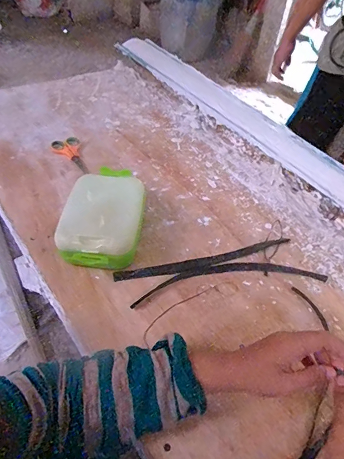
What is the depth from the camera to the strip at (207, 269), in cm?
56.9
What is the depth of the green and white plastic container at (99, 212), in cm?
57.8
